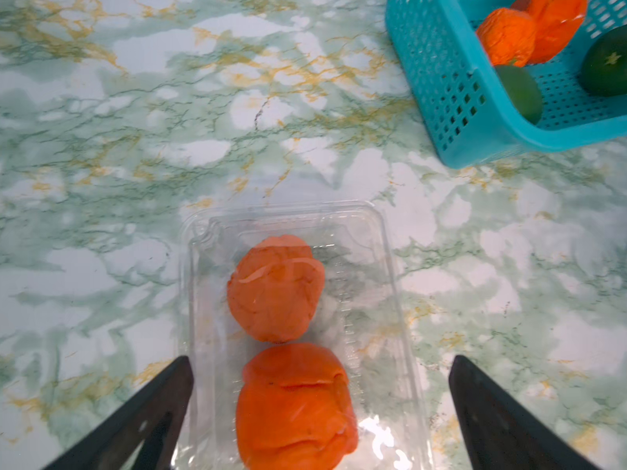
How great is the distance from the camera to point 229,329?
208 mm

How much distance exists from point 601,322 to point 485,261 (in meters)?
0.128

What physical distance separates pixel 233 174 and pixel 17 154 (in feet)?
0.561

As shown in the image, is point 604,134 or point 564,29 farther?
point 564,29

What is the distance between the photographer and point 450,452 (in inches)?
8.33

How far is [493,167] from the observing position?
11.10 inches

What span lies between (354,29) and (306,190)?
0.202m

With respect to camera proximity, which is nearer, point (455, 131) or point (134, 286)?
point (134, 286)

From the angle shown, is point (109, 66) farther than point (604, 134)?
Yes

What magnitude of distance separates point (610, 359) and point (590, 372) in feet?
0.089

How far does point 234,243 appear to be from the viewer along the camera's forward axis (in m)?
0.223

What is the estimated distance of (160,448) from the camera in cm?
8.4

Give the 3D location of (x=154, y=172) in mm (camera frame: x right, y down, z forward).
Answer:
(-137, -51, 226)

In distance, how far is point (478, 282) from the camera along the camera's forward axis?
0.248m

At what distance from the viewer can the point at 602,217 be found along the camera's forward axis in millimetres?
289

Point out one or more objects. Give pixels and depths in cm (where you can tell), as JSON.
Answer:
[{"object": "clear clamshell container", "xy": [383, 252]}, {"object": "marbled table", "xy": [90, 163], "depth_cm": 22.0}]

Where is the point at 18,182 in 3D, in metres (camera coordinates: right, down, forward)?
(-0.233, -0.039, 0.209)

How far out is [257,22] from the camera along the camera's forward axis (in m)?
0.279
